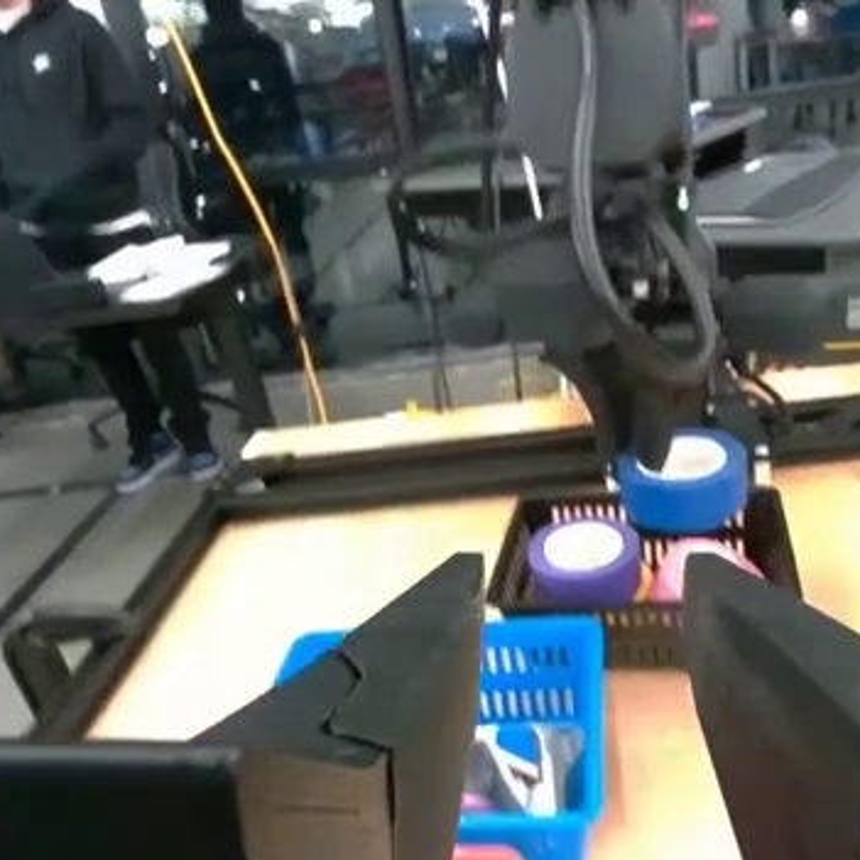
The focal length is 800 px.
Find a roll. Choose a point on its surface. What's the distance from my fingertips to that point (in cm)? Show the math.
Where the fingertips would meet: pixel (580, 587), depth ≈ 11.0 cm
Roll: pixel (687, 498), depth ≈ 39.2 cm
Ahead = object depth − fingertip depth = 39.2 − 11.0 = 28.2 cm
Right of the fingertips ≈ 7.9 cm
Down from the fingertips ≈ 0.6 cm
Total distance = √(ahead² + right² + down²) = √(28.2² + 7.9² + 0.6²) = 29.3 cm
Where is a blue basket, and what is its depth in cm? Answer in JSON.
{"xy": [540, 665], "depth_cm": 38.2}
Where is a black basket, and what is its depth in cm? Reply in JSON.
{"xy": [643, 626], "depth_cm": 40.2}
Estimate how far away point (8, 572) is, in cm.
232.7
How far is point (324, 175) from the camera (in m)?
3.25
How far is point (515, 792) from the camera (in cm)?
33.3
